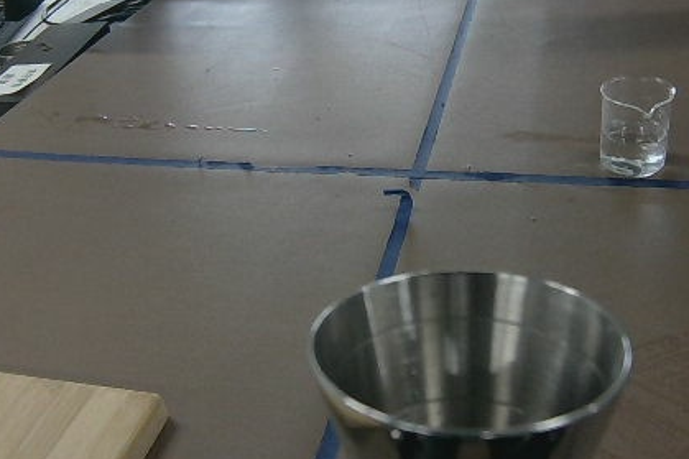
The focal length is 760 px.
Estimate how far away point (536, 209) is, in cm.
52.1
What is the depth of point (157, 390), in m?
0.407
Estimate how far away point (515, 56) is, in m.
0.732
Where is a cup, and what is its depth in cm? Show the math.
Position in the image: (637, 139)
Edges: (601, 126), (668, 126)
Size in pixels = 668 - 601 = 67 px
Real size ≈ 4.5 cm
Distance = focal length * real size / size in pixels = 760 * 4.5 / 67 = 51.0 cm
